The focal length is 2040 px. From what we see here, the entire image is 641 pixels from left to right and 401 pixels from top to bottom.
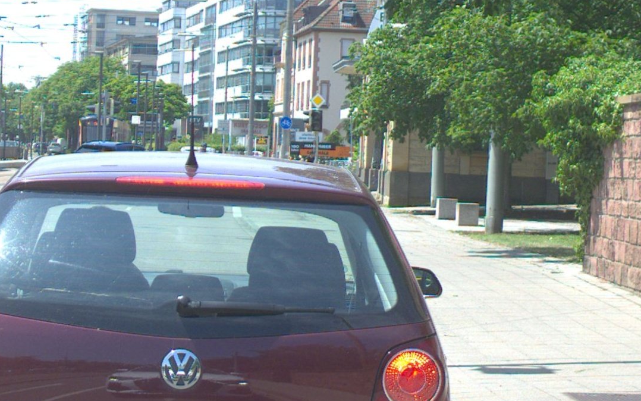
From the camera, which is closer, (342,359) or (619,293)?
(342,359)

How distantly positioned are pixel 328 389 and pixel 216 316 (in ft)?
1.39

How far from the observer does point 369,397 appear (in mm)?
5443

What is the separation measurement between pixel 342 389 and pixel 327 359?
0.09 meters

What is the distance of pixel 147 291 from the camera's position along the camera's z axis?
6.70 metres

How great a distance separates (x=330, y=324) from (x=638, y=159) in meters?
16.5

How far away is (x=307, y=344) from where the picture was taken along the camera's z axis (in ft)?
17.6

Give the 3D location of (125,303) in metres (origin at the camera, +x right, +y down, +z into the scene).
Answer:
(-0.55, 0.29, 5.75)

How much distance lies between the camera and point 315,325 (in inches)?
233

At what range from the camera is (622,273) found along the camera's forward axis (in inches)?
891

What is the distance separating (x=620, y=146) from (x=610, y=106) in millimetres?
492

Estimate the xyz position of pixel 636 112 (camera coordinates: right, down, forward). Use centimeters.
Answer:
(337, -93, 2188)

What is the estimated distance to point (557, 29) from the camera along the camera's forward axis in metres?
38.6

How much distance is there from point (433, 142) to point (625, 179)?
36917 millimetres

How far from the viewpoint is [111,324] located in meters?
5.59

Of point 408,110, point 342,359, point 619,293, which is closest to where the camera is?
point 342,359

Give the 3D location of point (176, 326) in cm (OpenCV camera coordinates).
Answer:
(-38, 33, 540)

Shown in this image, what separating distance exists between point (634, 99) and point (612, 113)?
0.57 meters

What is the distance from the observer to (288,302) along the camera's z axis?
19.0 ft

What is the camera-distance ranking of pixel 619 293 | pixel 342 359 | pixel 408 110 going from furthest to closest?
pixel 408 110
pixel 619 293
pixel 342 359

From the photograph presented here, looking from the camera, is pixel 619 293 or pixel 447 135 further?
pixel 447 135

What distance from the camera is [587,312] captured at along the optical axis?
19.2 m
